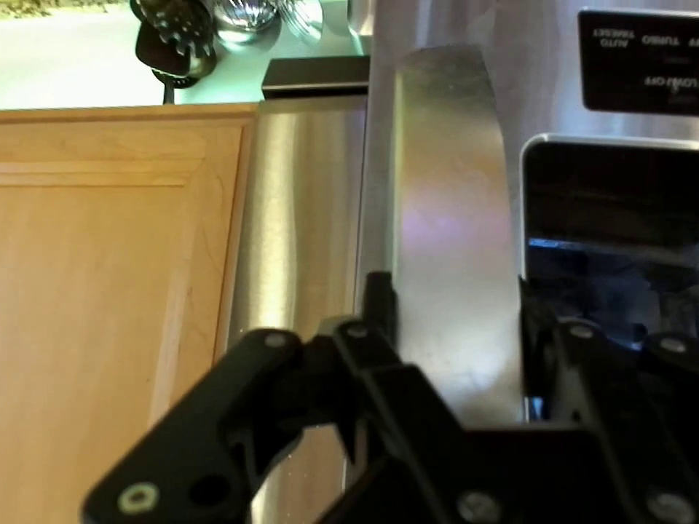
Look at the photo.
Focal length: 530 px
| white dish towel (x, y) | Can't see any white dish towel. |
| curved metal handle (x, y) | (454, 211) |
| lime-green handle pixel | No lime-green handle in this image. |
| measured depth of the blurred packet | Not in view. |
